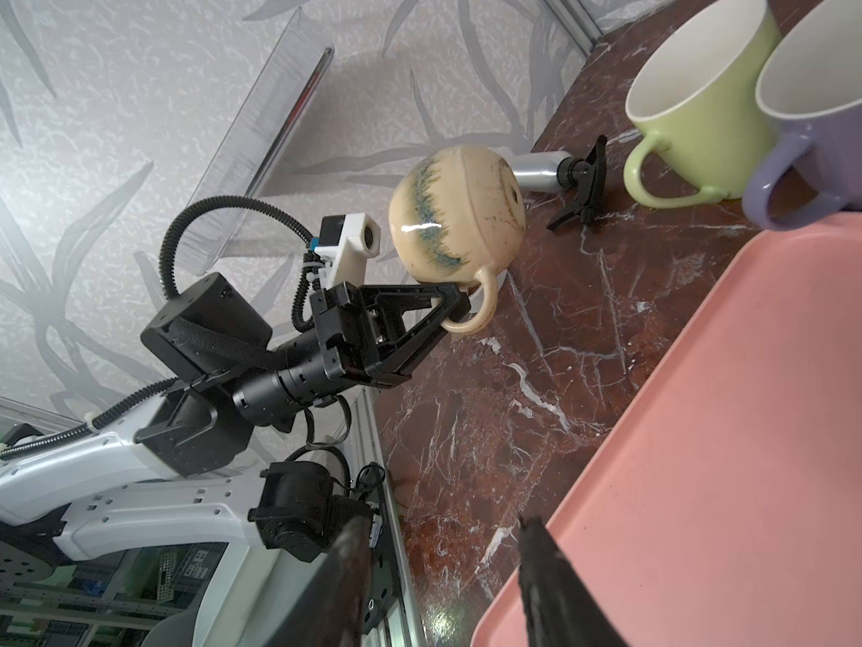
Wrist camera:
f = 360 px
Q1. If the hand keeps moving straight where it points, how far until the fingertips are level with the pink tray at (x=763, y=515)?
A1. approx. 0.064 metres

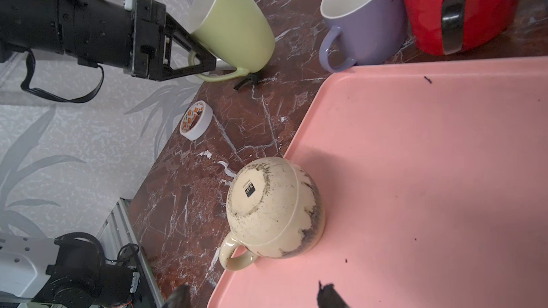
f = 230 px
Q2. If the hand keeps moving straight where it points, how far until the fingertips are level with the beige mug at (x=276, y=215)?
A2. approx. 0.101 metres

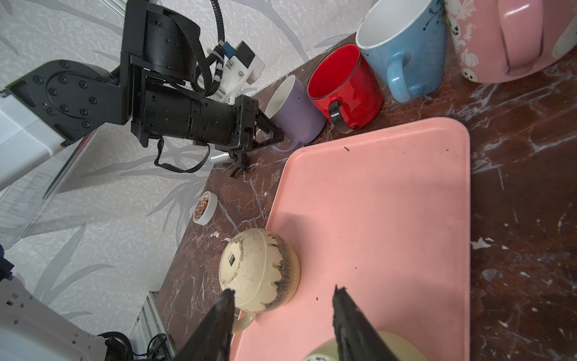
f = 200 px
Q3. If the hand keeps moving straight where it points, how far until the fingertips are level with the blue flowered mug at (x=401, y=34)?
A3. approx. 0.174 metres

